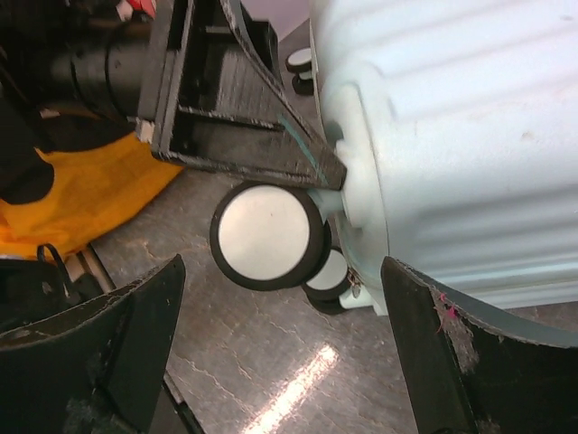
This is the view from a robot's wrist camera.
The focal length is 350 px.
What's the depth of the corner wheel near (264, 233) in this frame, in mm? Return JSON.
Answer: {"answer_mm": 168}
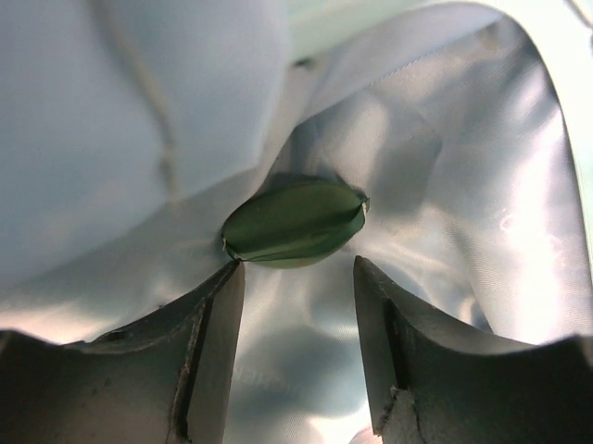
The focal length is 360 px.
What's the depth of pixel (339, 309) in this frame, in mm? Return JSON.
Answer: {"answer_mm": 153}
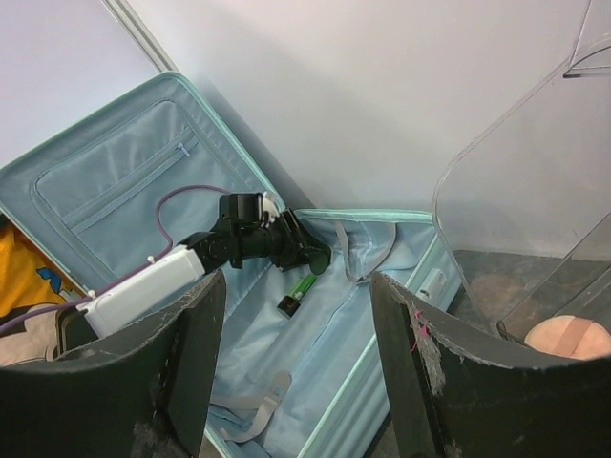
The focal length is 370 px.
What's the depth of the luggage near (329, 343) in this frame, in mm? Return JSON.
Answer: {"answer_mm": 631}
